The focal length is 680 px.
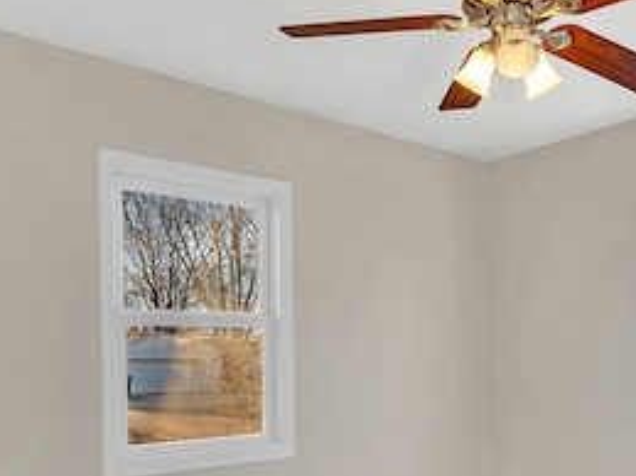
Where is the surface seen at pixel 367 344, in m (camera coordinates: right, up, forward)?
(0.30, -0.63, 4.02)

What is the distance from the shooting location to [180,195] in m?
3.69

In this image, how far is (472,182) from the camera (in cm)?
462

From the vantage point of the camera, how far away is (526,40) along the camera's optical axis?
2.00m

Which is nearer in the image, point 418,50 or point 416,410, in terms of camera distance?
point 418,50

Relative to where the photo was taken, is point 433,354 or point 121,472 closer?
point 121,472

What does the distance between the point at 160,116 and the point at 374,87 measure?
3.31ft

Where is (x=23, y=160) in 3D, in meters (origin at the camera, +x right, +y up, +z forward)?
(-1.15, 0.28, 3.28)

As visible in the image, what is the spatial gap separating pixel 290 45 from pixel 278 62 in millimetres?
208

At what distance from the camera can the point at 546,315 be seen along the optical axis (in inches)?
161

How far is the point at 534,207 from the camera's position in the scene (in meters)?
4.27

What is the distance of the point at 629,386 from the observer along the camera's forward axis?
11.4 ft

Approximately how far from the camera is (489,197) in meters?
4.65

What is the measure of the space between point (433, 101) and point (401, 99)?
167 millimetres

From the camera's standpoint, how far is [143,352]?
3476 millimetres

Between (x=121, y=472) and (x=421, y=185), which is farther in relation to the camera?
(x=421, y=185)

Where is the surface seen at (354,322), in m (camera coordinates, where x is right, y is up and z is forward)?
(0.23, -0.50, 3.99)

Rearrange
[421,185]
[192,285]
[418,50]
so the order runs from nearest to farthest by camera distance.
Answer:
[418,50], [192,285], [421,185]

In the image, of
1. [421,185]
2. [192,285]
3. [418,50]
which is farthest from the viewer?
[421,185]

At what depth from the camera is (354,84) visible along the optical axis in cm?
353

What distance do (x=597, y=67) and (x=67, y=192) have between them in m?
2.27

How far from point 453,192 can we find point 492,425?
1588 millimetres

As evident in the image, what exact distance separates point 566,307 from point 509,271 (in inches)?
21.9
